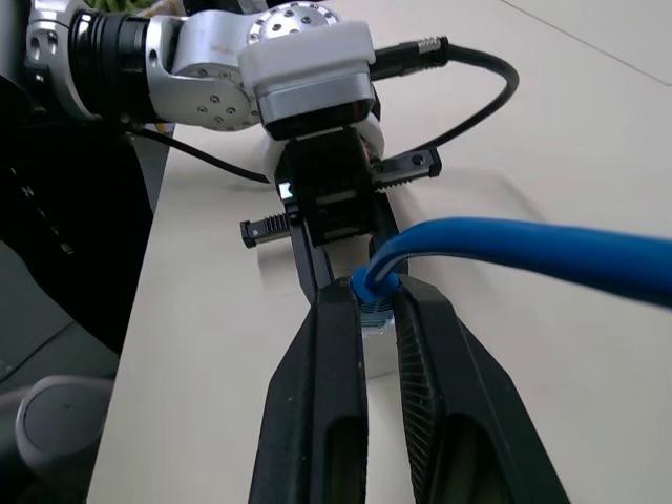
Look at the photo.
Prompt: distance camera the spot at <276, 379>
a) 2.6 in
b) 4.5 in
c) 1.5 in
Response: a

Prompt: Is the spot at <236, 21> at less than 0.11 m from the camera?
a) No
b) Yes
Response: a

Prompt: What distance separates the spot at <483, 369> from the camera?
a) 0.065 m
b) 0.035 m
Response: a

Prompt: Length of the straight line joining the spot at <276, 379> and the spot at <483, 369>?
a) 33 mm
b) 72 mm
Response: a

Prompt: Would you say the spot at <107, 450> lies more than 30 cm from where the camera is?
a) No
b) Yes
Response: a

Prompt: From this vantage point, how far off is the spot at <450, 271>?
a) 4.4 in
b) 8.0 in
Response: b

